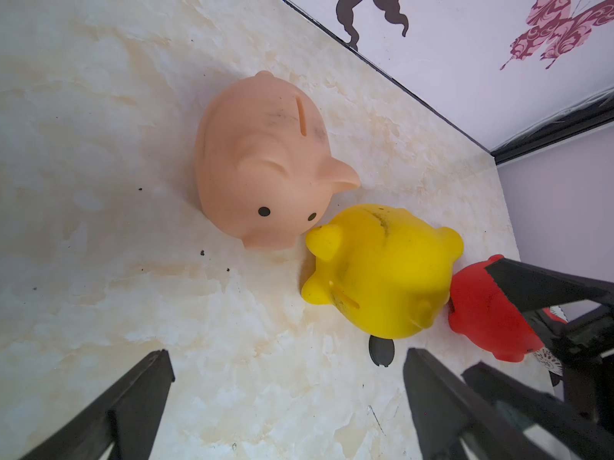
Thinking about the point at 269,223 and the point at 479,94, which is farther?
the point at 479,94

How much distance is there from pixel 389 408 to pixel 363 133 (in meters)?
0.329

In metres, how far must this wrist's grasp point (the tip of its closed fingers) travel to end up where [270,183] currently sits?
0.090

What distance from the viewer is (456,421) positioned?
0.246 ft

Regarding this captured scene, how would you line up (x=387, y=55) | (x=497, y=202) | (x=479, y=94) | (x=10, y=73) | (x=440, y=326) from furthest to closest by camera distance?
1. (x=497, y=202)
2. (x=479, y=94)
3. (x=387, y=55)
4. (x=440, y=326)
5. (x=10, y=73)

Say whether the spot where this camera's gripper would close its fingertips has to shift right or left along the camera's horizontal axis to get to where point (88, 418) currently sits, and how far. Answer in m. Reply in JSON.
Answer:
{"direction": "left", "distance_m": 0.045}

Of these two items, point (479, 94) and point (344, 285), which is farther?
point (479, 94)

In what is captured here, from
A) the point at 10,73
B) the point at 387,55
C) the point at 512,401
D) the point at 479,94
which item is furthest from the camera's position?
the point at 479,94

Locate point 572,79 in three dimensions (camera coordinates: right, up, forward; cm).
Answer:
(55.2, 29.7, 57.7)

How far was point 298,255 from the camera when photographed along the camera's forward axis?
26.5cm

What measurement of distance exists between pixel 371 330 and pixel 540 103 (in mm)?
733

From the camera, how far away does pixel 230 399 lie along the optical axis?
196 mm

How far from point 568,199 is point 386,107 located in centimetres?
52.8

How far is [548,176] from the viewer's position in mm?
682

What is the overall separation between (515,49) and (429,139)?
21.4 centimetres

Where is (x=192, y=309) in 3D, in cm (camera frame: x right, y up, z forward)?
(-8.9, -5.7, 19.3)

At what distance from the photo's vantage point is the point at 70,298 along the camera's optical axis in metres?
0.151

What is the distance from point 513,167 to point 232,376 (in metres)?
0.856

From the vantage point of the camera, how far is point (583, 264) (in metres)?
0.619

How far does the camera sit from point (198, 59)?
24.4cm

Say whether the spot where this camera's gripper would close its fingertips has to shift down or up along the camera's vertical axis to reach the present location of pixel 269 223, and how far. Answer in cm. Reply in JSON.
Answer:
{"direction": "up", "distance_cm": 5.1}

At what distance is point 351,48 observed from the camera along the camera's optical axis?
46.5 cm

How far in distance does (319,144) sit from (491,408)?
143mm

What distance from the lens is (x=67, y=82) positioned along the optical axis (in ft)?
0.566

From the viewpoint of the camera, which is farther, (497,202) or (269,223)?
(497,202)

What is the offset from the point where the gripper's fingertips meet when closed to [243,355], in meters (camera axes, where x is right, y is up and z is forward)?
(-0.044, -0.049, 0.112)

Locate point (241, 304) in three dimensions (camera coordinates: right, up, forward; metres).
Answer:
(-0.057, -0.059, 0.217)
